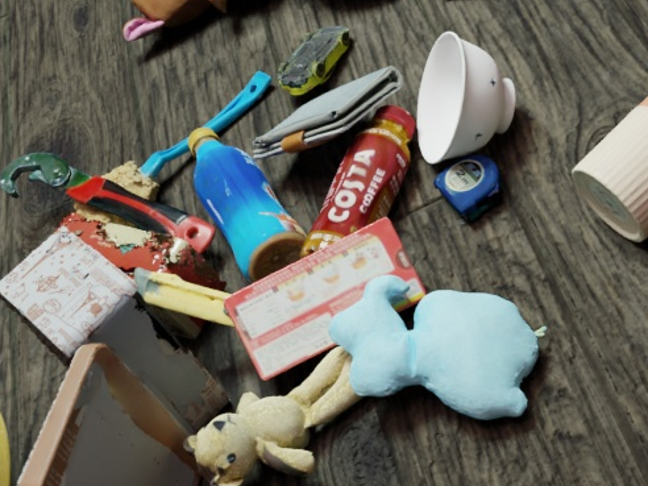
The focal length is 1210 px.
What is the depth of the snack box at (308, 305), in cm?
99.3
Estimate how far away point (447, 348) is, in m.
0.907
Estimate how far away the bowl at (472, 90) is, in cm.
108.1
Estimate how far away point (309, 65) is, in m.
1.235
